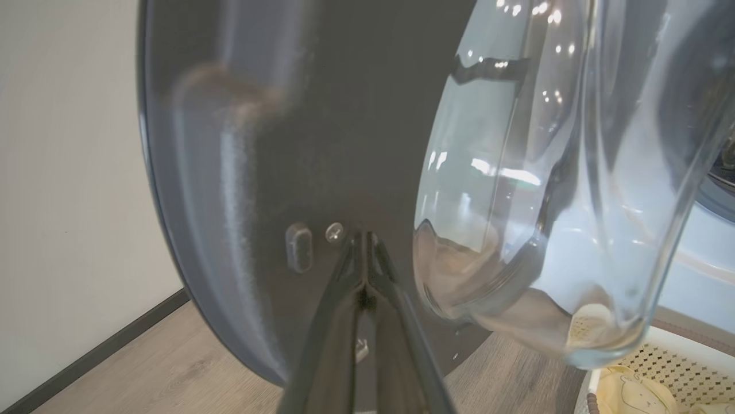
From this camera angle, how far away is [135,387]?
1.847 ft

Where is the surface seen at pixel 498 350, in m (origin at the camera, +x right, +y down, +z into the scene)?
(0.254, 0.292, 0.544)

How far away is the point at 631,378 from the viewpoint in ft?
1.369

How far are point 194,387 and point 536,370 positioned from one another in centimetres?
67.4

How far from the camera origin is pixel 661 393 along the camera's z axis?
15.77 inches

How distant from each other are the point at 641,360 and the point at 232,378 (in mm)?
745

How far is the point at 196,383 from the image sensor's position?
0.569 metres

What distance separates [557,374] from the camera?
0.491 meters

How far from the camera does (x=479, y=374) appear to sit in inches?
20.31

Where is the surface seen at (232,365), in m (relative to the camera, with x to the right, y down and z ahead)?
(-0.294, 0.355, 0.596)

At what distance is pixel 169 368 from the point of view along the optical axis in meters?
0.597

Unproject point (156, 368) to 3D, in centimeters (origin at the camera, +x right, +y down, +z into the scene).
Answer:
(-46.7, 37.0, 59.4)

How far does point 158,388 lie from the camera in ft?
1.841

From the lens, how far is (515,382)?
49.4 centimetres
